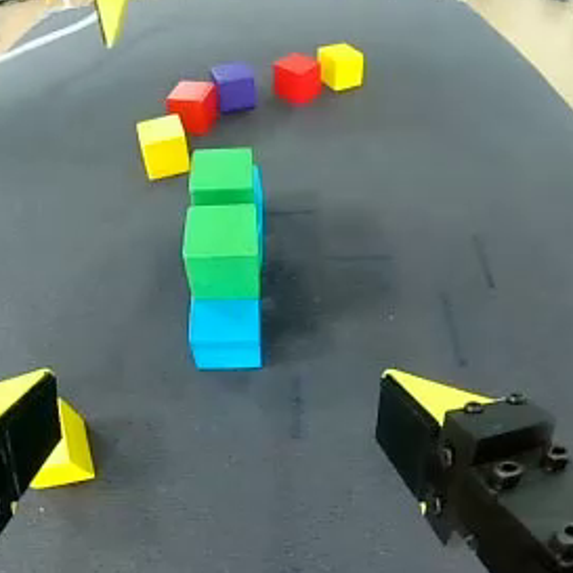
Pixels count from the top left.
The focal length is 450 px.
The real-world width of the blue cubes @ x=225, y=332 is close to 3.2 cm.
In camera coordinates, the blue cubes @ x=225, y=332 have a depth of 18.4 cm.
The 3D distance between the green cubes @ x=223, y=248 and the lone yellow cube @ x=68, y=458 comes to 10.5 cm.
